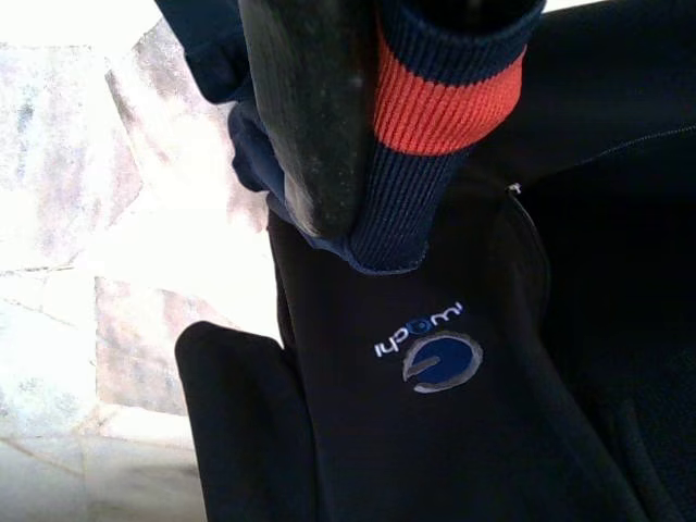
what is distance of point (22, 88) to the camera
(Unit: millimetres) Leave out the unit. 565
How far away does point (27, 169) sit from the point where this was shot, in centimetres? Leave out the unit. 60.2
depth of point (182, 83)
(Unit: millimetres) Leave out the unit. 598
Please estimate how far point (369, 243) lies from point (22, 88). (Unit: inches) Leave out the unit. 27.2
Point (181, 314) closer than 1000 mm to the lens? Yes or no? yes
